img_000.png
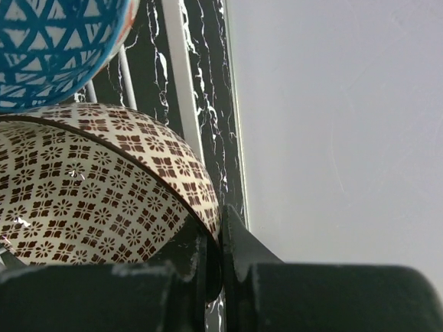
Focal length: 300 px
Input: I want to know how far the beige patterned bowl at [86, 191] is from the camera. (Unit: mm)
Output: 157 millimetres
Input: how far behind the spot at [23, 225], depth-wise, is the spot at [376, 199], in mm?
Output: 350 millimetres
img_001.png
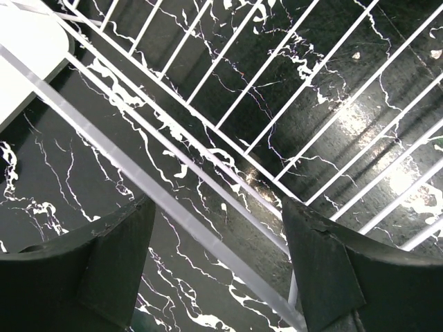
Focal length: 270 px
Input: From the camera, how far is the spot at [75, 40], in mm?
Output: 241 millimetres
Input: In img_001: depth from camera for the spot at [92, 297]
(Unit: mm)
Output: 79 millimetres
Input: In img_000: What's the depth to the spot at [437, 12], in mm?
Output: 382 millimetres
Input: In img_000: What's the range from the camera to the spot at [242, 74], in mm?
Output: 520 millimetres
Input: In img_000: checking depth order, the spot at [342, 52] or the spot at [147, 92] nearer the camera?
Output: the spot at [147, 92]
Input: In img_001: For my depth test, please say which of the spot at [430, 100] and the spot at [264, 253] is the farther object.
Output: the spot at [264, 253]
